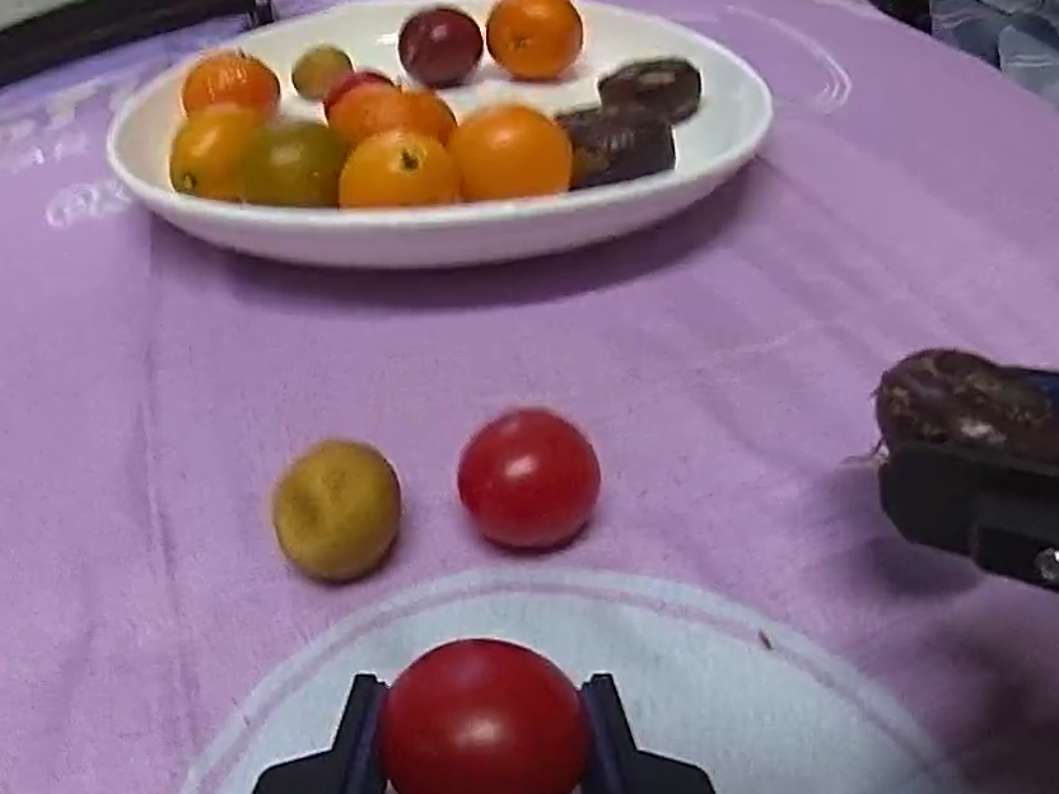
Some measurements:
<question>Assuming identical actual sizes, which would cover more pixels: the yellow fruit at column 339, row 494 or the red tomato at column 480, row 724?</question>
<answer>The red tomato.</answer>
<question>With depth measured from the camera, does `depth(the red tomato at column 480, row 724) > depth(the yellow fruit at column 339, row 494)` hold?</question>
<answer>No.</answer>
